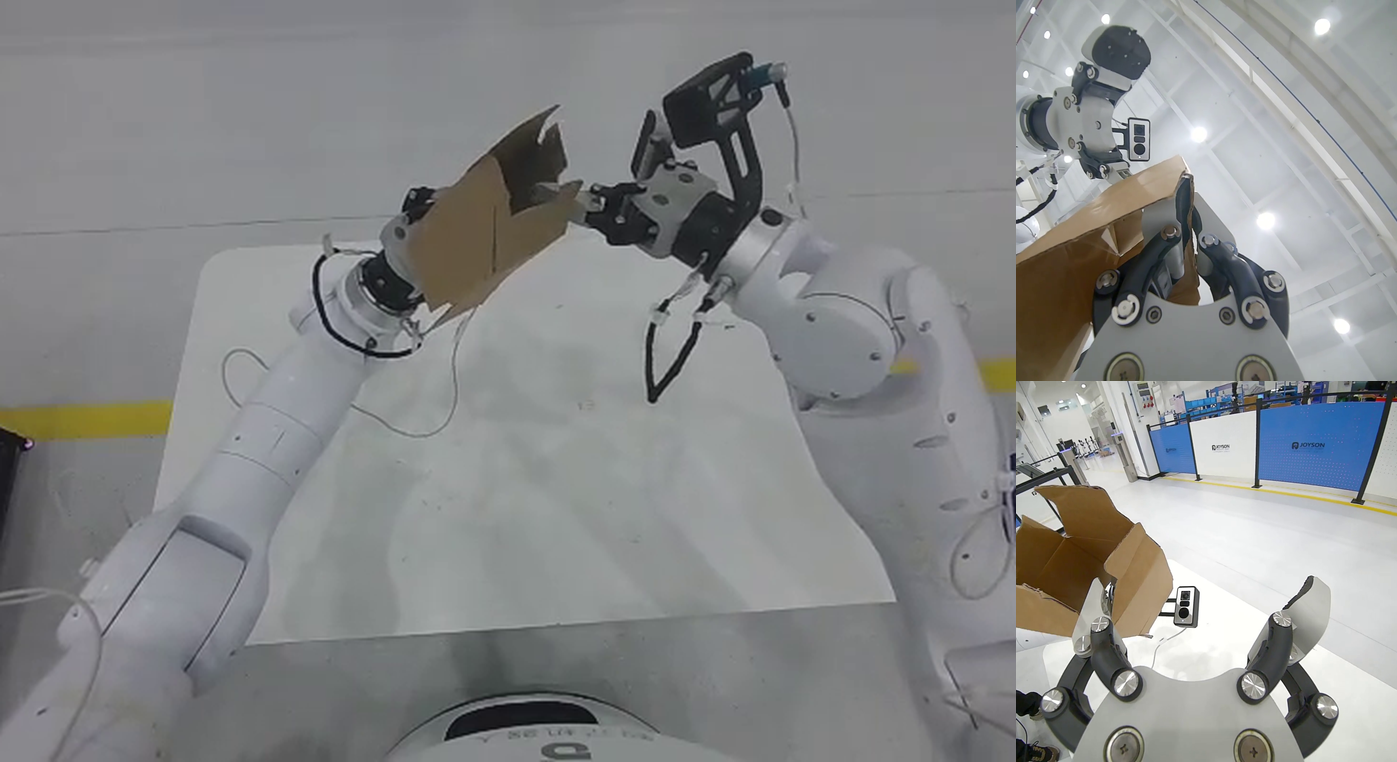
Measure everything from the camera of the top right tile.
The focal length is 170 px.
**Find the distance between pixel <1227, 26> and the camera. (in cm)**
Around 584.0 centimetres.

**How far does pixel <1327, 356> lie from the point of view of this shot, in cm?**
It's about 666.7 centimetres away.

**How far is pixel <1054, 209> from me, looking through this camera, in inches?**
Its depth is about 347.8 inches.

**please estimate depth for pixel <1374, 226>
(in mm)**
5400 millimetres.

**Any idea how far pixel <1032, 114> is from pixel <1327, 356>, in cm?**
~1087.8 centimetres

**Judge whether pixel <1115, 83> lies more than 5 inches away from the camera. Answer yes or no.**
yes

